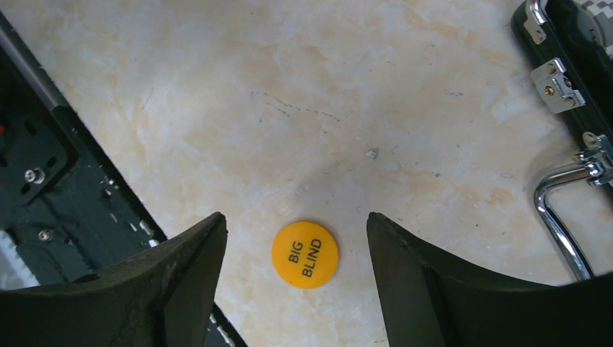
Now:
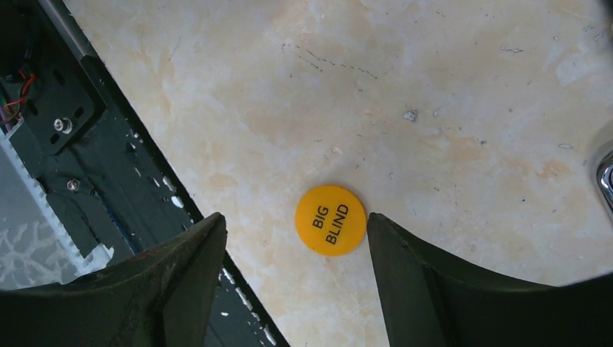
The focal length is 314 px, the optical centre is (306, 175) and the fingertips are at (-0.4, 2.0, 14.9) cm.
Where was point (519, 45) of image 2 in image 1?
[459, 90]
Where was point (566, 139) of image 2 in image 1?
[506, 169]
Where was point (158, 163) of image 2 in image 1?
[135, 207]
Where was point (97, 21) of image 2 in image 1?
[69, 73]
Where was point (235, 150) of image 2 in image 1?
[210, 192]
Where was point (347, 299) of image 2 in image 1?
[326, 329]
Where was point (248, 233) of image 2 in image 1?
[227, 272]
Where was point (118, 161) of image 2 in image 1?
[92, 208]
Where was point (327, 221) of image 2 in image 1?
[302, 256]
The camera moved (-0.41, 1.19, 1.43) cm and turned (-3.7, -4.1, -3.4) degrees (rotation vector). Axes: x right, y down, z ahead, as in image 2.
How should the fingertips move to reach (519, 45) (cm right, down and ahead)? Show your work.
Same point in image 1: (459, 90)
Lens distortion: small
With the camera's turn undone = (459, 90) rotated by (3.7, 4.1, 3.4) degrees = (497, 74)
Disparity in y = 74 - 45 = 29 px
Pixels from centre = 74 - 175 = -101 px
Depth = (focal length × move down - pixels from centre × move ahead) / disparity = (314 × 1.19 - (-101) × 1.43) / 29 = (373.66 - (-144.43)) / 29 = 518.09 / 29 = 17.9 cm
Right of the camera ≈ 12.3 cm
Down from the camera ≈ -7.5 cm
Offset = (right, down, depth) - fingertips = (12.3, -7.5, 17.9) - (-0.4, 2.0, 14.9) = (12.7, -9.5, 3.0) cm
If I closed now, would that point be between the fingertips? no
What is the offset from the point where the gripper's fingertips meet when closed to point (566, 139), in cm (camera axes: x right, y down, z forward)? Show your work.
Same point in image 1: (506, 169)
Lens distortion: small
With the camera's turn undone = (506, 169) rotated by (3.7, 4.1, 3.4) degrees = (540, 161)
Disparity in x = 540 - 566 = -26 px
Pixels from centre = 540 - 306 = 234 px
Depth = (focal length × move right - pixels from centre × move ahead) / disparity = (314 × (-0.41) - 234 × 1.43) / (-26) = (-128.74 - 334.62) / (-26) = -463.36 / (-26) = 17.8 cm
Right of the camera ≈ 15.0 cm
Down from the camera ≈ -2.1 cm
Offset = (right, down, depth) - fingertips = (15.0, -2.1, 17.8) - (-0.4, 2.0, 14.9) = (15.4, -4.1, 2.9) cm
If I closed now, would that point be between the fingertips? no
